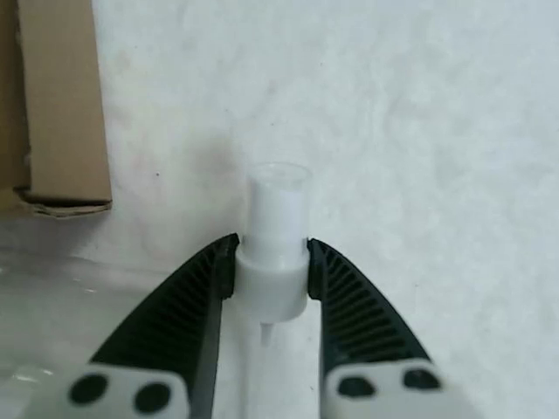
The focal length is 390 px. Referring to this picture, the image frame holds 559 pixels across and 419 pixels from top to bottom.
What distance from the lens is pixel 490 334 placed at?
14.7 cm

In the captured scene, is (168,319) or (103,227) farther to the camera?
(103,227)

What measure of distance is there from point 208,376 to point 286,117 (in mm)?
98

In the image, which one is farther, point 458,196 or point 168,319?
point 458,196

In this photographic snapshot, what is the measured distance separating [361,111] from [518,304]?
95 millimetres

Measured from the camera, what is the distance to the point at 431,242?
0.149 metres

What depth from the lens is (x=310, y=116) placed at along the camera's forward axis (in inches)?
6.03

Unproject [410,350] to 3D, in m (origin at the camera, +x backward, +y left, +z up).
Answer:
(-0.089, -0.027, -0.032)

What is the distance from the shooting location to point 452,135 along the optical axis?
0.493ft

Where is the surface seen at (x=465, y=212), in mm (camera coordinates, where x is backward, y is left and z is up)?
(-152, -68, -1)

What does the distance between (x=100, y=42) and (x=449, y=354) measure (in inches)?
6.97

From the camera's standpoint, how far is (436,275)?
0.148 metres

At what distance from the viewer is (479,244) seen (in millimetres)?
151

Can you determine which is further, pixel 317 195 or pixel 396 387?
pixel 317 195

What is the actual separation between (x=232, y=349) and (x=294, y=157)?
2.99 inches

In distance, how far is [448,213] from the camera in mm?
151

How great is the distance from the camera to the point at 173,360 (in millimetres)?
85

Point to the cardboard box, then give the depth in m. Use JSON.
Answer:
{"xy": [57, 105], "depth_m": 0.119}
